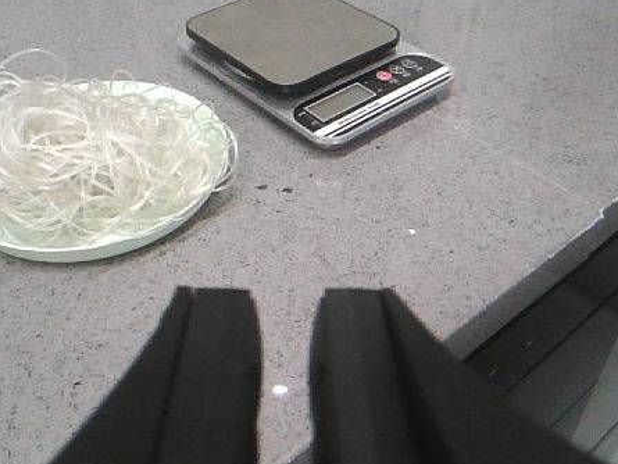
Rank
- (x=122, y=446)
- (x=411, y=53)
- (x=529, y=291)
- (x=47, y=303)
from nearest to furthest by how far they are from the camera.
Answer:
(x=122, y=446) → (x=47, y=303) → (x=529, y=291) → (x=411, y=53)

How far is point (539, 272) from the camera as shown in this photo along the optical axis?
1.361 ft

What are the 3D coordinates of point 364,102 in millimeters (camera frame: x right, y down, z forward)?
(41, -96, 499)

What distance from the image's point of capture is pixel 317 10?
581 millimetres

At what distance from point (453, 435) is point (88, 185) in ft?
1.115

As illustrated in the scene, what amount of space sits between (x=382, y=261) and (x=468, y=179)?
0.101 meters

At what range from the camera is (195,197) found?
418 millimetres

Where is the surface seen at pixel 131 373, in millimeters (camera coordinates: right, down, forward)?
(-23, 18, 89)

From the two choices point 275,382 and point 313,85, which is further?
point 313,85

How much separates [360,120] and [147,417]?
0.419m

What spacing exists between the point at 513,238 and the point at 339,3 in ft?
0.920

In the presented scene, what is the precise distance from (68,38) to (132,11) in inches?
2.88

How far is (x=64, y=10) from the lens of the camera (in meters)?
0.664

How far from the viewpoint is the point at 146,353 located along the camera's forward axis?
93 millimetres

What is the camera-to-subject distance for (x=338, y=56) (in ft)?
1.716

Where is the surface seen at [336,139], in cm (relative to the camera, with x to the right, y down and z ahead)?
(1.9, -6.4, 46.9)

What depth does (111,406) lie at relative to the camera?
8.2 centimetres

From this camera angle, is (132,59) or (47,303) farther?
(132,59)

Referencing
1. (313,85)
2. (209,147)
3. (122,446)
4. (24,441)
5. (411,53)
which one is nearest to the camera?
(122,446)

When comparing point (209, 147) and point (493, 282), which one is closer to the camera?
point (493, 282)

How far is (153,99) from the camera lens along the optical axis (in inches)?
20.26

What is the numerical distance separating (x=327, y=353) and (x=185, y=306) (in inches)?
0.92

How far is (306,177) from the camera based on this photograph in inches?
18.47
